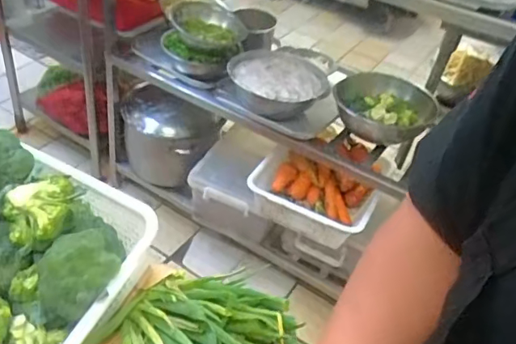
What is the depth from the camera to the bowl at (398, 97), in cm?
140.5
